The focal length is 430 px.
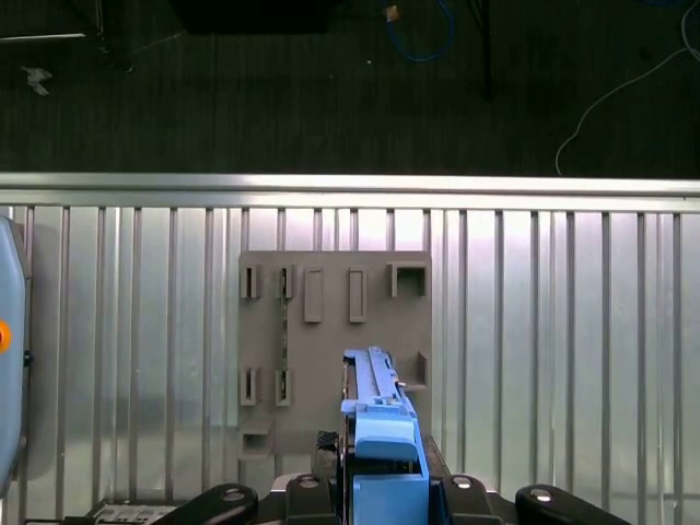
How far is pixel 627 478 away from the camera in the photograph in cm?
46.9

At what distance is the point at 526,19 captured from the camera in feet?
4.265

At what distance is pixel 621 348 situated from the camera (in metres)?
0.472

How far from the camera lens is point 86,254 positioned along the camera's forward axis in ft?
1.535

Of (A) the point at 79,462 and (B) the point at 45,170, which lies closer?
(A) the point at 79,462

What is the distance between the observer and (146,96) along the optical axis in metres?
1.301

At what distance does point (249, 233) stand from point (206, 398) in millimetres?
185

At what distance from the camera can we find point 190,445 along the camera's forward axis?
1.532 ft

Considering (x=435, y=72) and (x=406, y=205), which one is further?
(x=435, y=72)

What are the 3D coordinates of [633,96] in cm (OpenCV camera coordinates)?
(86.4, -52.2, 130.2)

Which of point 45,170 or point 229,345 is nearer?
point 229,345

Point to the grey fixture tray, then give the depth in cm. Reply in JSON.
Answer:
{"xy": [329, 329], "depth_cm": 45.7}

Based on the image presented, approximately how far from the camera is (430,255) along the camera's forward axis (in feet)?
1.531

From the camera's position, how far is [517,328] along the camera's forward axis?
47.1cm

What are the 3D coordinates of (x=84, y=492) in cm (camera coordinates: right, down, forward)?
(-28.9, 24.5, 46.6)

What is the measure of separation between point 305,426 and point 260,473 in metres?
0.075

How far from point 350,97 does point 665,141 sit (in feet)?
3.178

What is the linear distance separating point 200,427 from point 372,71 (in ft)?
3.787
